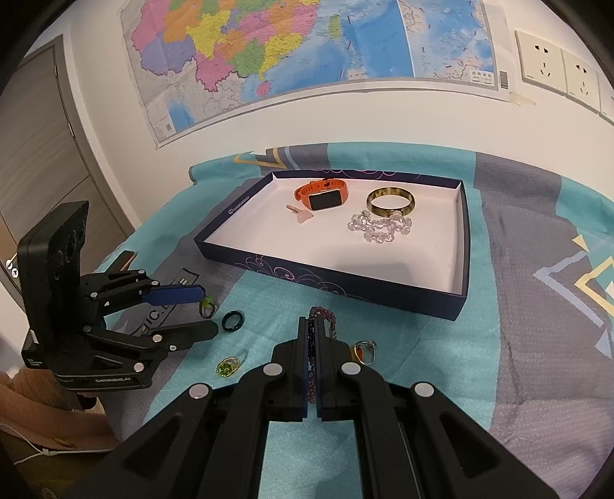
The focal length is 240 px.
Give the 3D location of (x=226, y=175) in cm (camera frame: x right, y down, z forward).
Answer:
(-20.3, -22.1, 52.5)

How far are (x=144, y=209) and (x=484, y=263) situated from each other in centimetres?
139.8

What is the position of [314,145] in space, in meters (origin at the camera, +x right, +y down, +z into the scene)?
(0.010, -0.221, 0.394)

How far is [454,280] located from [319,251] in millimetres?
137

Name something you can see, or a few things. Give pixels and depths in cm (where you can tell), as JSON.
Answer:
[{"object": "green-stone ring", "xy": [206, 305]}, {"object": "tray", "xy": [338, 286], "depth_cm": 19.1}, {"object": "purple beaded bracelet", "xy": [324, 313]}, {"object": "orange-stone ring", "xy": [363, 351]}]

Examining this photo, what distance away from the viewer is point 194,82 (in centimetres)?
38.5

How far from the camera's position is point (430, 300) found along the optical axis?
0.493 ft

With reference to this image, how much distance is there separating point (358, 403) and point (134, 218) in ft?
5.192

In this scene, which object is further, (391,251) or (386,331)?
(391,251)

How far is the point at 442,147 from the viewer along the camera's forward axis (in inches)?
11.43

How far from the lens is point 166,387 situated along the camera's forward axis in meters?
0.165

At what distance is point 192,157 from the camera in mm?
577

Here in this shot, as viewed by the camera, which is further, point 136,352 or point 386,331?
point 386,331

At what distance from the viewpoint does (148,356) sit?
12.0 centimetres

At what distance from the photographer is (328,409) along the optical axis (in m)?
0.064

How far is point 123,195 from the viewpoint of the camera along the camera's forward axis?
1.040m

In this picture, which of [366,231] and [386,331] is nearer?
[386,331]

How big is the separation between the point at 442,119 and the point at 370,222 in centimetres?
21.9
